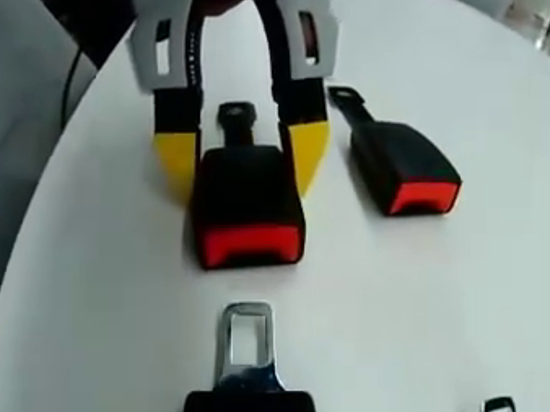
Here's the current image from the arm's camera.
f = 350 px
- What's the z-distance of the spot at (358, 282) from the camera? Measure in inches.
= 6.7
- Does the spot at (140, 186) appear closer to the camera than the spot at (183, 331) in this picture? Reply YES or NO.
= NO
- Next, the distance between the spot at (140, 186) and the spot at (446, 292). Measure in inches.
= 7.6
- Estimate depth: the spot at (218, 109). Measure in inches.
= 10.5
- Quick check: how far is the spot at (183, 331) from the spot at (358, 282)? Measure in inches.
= 3.5
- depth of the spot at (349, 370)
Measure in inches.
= 5.4
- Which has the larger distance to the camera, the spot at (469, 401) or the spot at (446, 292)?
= spot at (446, 292)
